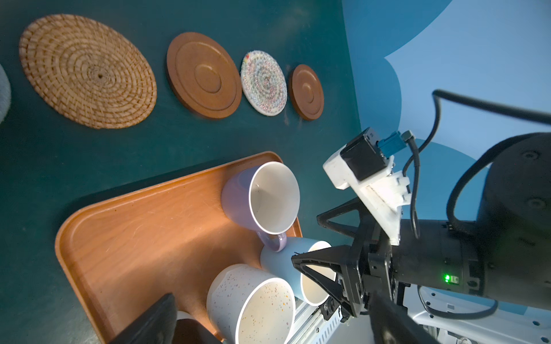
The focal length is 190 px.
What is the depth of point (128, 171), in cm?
21.9
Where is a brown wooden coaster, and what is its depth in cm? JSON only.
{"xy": [203, 75], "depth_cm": 27.3}
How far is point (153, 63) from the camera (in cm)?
23.9
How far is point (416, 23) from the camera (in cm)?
47.4
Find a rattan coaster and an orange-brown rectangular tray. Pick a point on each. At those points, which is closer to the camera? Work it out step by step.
Rattan coaster: at (89, 72), depth ≈ 19.7 cm
Orange-brown rectangular tray: at (152, 242), depth ≈ 23.0 cm
Comparison: 19.7 < 23.0
Answer: rattan coaster
